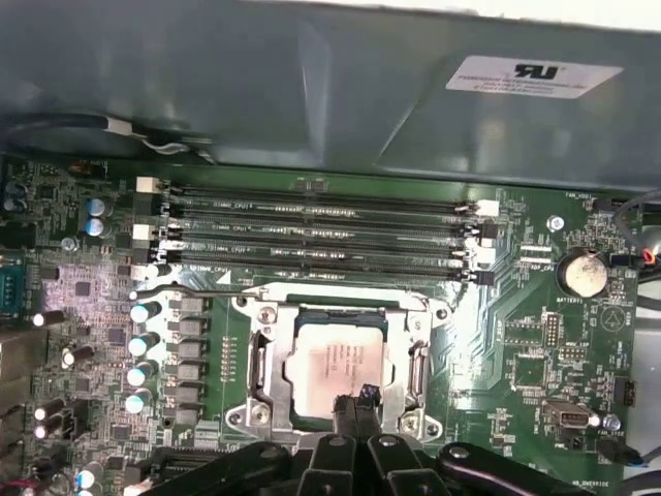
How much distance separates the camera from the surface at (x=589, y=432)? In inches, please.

It's 7.9 in away.

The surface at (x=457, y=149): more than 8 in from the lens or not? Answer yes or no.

No

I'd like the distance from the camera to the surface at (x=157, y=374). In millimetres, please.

It's about 194 mm away.

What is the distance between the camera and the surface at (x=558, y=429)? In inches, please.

Around 7.8 in.

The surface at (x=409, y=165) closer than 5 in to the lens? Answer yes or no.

No

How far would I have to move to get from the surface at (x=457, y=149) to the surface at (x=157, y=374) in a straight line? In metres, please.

About 0.166 m, straight-line.

